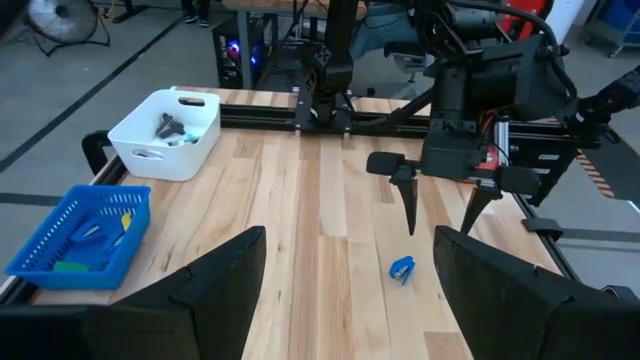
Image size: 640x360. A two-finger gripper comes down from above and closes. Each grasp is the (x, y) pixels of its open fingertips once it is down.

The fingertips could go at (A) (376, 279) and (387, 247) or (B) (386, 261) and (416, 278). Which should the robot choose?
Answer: B

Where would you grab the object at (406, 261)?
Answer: [[386, 261], [416, 278]]

